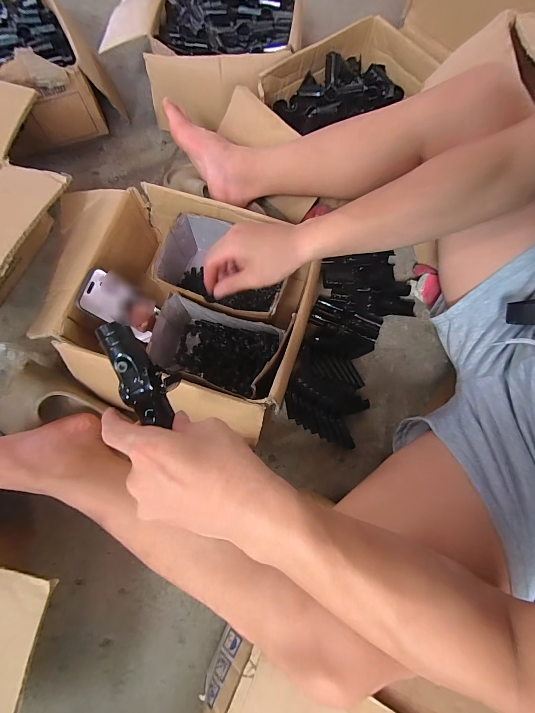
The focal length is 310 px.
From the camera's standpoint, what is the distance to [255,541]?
0.670 feet

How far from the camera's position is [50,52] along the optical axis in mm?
638

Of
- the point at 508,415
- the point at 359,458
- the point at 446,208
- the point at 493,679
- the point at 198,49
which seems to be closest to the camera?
the point at 493,679

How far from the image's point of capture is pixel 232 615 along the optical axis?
296 millimetres

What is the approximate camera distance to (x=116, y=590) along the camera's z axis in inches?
17.49

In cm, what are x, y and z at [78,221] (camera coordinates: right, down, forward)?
(-31.6, -22.6, 50.7)

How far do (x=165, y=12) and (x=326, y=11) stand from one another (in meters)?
0.571

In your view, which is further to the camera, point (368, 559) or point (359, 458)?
point (359, 458)

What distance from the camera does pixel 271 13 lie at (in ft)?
2.332

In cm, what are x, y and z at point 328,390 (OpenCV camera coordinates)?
(10.2, 5.7, 51.5)

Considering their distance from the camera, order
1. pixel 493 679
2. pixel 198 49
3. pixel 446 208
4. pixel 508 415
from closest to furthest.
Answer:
1. pixel 493 679
2. pixel 446 208
3. pixel 508 415
4. pixel 198 49

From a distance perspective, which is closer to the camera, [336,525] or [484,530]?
[336,525]

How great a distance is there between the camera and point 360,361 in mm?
566

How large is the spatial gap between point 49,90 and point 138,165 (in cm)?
18.9

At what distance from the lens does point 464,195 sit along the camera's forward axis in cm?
33.4

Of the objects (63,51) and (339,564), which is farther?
(63,51)

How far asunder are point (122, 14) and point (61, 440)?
3.179ft

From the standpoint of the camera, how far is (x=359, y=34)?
0.652m

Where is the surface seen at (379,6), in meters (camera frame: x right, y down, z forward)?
(0.345, -1.084, 0.941)

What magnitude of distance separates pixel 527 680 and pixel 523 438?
24.3 centimetres

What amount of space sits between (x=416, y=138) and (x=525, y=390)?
1.197ft

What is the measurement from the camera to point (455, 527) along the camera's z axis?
30.5cm

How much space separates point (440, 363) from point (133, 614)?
2.060ft
